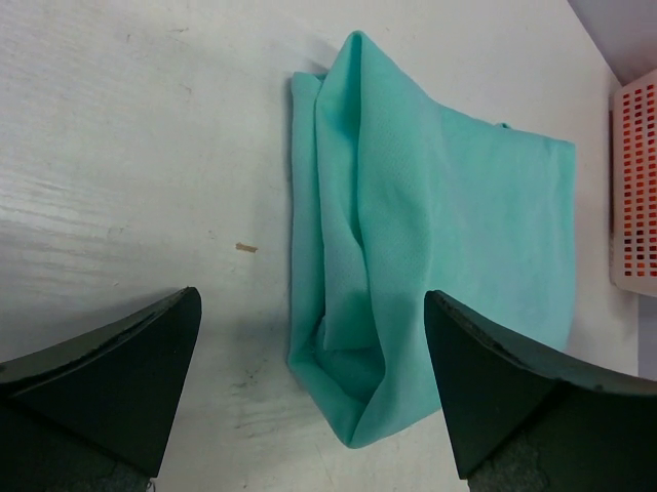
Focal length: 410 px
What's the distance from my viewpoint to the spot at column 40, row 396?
~0.067 m

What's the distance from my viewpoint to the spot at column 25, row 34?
~0.128 m

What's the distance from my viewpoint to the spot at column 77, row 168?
~0.136 m

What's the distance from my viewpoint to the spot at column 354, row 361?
~0.184 m

